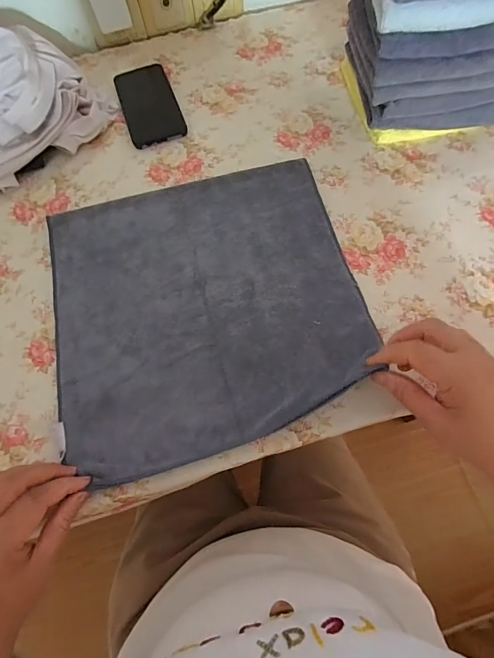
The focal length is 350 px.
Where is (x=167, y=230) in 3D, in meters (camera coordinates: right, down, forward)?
(-0.099, -0.123, 0.441)

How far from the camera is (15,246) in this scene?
17.75 inches

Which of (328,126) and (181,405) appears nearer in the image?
(181,405)

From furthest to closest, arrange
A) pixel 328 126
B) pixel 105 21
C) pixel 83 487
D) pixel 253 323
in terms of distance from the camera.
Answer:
1. pixel 105 21
2. pixel 328 126
3. pixel 253 323
4. pixel 83 487

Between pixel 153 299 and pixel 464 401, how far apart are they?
1.035 feet

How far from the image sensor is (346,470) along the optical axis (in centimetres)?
55.3

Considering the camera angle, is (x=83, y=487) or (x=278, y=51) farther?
(x=278, y=51)

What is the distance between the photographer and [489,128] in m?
0.478

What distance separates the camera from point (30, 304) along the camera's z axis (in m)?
0.414

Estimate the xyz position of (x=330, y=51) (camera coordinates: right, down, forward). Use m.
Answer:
(0.131, -0.435, 0.554)

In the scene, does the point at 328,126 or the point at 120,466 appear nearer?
the point at 120,466

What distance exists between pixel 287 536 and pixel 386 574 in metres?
0.117

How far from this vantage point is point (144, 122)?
0.510m

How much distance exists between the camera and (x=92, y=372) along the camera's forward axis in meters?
0.376

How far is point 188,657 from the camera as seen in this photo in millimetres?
255

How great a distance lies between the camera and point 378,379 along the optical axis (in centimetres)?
31.2

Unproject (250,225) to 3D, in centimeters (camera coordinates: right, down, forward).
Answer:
(0.5, -12.7, 43.3)

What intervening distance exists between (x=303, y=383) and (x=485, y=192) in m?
0.342

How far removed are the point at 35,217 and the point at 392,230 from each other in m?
0.455

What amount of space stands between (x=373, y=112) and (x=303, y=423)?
0.393 m

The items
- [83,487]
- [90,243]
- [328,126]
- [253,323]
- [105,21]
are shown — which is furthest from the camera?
[105,21]

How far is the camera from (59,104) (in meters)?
0.485

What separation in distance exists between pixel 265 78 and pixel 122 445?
0.551 meters
